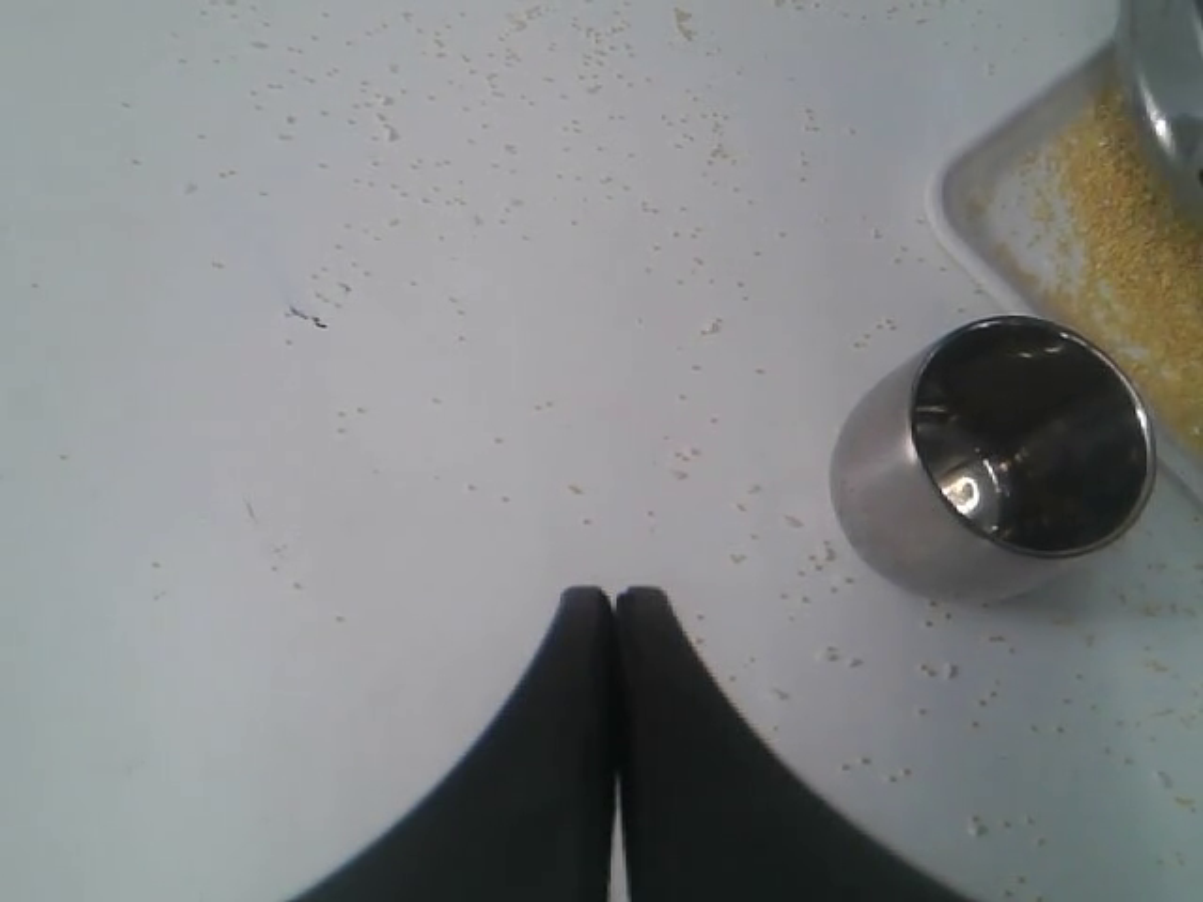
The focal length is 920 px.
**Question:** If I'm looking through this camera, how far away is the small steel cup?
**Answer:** 31.1 centimetres

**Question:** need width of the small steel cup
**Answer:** 9.3 centimetres

